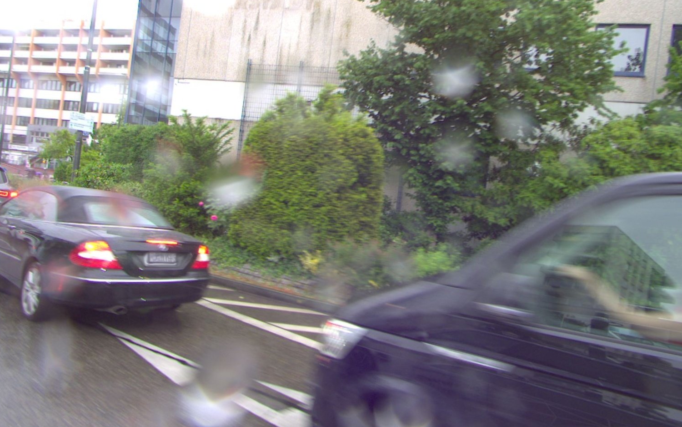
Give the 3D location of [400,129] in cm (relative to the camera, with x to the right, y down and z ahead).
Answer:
(186, -249, 1396)

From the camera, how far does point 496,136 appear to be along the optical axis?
13039 millimetres

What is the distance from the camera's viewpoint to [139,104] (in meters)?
34.7

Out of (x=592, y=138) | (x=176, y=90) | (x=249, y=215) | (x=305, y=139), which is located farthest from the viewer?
(x=176, y=90)

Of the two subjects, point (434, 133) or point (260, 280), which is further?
point (434, 133)

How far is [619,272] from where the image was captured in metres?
1.68

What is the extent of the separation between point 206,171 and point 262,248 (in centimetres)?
321

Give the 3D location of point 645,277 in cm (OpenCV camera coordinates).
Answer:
(115, 23, 169)

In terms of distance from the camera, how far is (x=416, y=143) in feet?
45.8

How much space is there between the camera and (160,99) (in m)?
33.4

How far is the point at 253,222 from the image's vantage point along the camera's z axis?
8834mm

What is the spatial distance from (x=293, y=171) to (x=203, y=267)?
11.5 ft

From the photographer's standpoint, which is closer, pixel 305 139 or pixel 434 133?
pixel 305 139

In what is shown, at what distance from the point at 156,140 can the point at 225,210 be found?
8.48 metres

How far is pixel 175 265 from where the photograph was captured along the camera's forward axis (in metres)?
5.06

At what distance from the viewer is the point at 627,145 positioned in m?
11.0

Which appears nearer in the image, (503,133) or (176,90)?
(503,133)

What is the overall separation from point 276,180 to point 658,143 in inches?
356

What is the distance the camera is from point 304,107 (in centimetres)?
873

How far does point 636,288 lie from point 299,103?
7740 millimetres

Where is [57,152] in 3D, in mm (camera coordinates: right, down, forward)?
(-20315, -4218, 32221)

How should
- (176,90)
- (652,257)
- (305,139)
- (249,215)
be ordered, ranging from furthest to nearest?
(176,90) → (249,215) → (305,139) → (652,257)

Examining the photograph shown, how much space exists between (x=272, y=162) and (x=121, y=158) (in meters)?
15.0
